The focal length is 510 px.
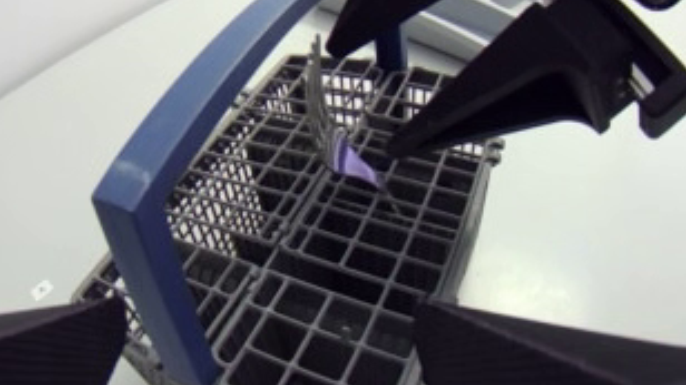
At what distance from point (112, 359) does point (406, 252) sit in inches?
5.43

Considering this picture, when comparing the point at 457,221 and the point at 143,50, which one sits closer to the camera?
the point at 457,221

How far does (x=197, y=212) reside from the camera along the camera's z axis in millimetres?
233

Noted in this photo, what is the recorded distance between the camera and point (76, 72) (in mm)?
596

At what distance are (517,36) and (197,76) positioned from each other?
99mm

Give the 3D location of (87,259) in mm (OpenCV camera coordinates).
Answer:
(-204, 55, 368)

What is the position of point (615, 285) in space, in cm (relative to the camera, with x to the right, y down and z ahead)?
(19.7, 6.7, 32.1)

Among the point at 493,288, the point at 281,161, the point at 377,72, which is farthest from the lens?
the point at 493,288

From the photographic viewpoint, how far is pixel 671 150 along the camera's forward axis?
413 millimetres

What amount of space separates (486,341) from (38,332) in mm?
70

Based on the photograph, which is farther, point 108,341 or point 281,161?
point 281,161

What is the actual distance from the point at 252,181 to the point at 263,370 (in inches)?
3.89

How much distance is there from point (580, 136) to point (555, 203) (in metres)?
0.097

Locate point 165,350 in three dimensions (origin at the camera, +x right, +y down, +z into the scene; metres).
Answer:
(-0.059, 0.054, 0.157)

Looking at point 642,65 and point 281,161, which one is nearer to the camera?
point 642,65

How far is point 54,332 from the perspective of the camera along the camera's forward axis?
7.0 cm

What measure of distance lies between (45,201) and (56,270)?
0.313ft

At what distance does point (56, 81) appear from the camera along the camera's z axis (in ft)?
1.924

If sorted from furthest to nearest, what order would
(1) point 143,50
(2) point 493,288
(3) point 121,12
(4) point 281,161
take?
(3) point 121,12 > (1) point 143,50 > (2) point 493,288 > (4) point 281,161

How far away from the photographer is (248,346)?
18.2cm

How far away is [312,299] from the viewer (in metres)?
0.199

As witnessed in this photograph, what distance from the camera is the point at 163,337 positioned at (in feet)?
0.493

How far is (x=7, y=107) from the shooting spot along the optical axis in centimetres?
55.2
